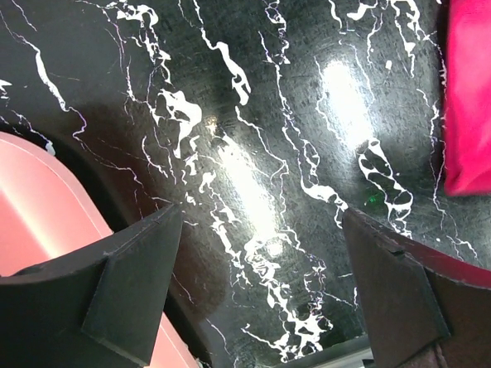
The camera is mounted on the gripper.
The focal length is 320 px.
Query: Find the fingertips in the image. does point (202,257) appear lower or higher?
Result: lower
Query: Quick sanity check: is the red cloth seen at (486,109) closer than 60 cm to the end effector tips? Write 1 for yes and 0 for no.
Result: 1
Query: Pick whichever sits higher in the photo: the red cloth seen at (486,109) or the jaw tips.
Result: the red cloth seen at (486,109)
